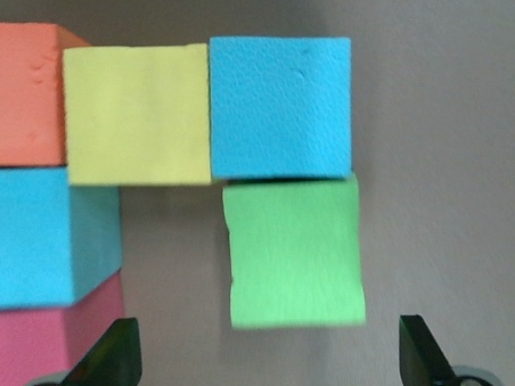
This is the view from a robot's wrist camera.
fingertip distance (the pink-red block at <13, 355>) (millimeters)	118
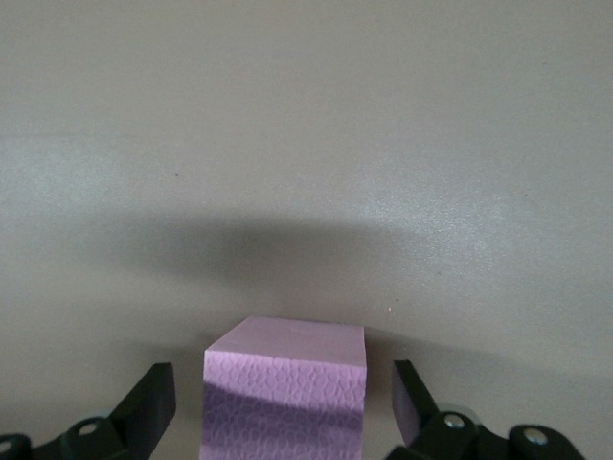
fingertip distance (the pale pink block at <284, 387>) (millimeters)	29
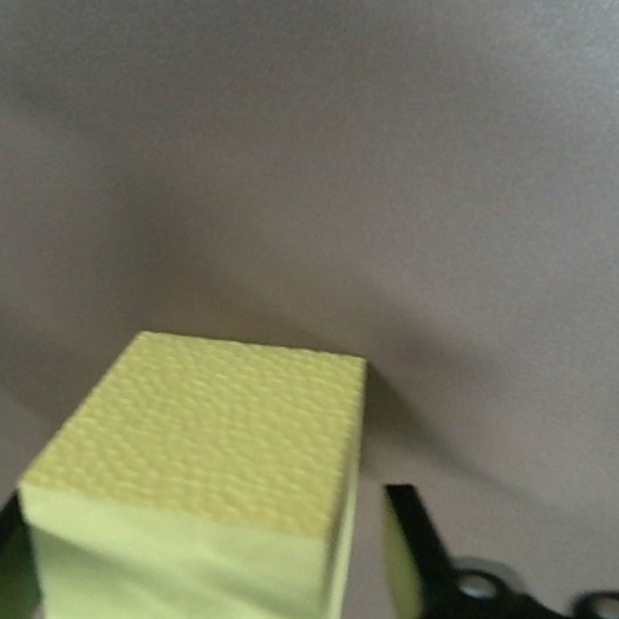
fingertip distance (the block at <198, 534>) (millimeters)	48
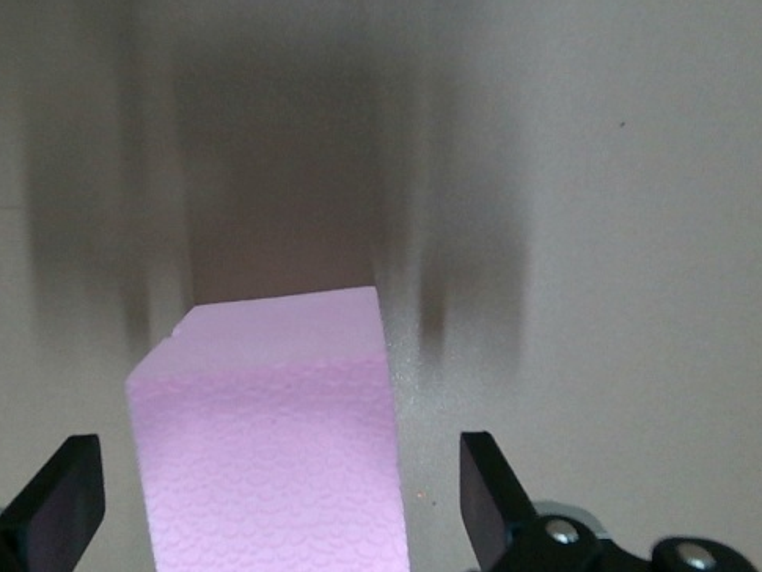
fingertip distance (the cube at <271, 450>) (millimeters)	29
